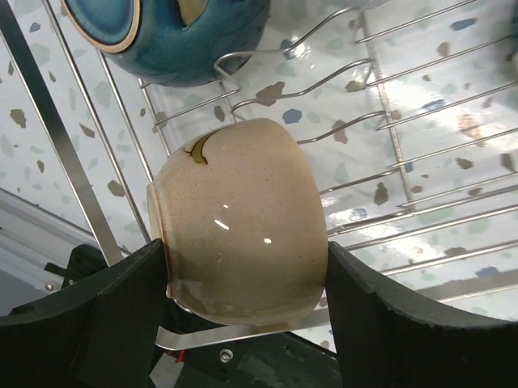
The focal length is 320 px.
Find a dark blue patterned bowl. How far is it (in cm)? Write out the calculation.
Location: (167, 48)
Edge pixels: (91, 43), (258, 43)
Span in pixels = 258 − 91 = 167 px
Actual span ≈ 9.2 cm
Depth = focal length × actual span ÷ span in pixels = 320 × 9.2 ÷ 167 = 17.6 cm
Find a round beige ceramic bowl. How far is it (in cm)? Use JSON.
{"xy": [236, 213], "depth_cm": 12.4}
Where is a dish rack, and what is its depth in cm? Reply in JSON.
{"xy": [384, 228], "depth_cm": 26.9}
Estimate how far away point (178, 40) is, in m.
0.158
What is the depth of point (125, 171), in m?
0.295
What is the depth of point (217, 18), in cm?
15.7
